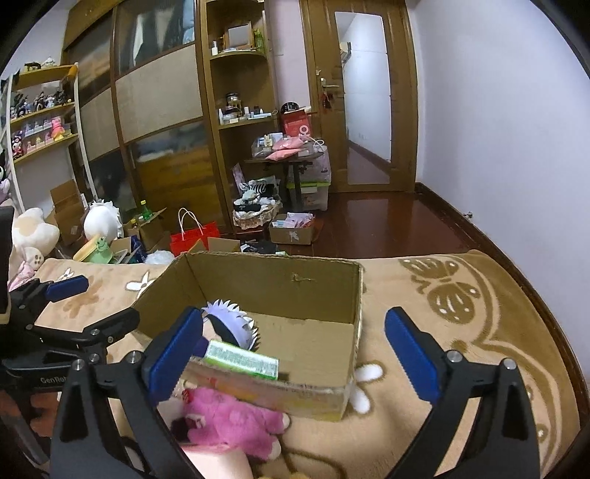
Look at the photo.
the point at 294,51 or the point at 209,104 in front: point at 209,104
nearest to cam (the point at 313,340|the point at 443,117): point at 313,340
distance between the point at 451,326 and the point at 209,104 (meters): 1.35
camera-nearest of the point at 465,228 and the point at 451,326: point at 451,326
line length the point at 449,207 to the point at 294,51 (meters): 1.66
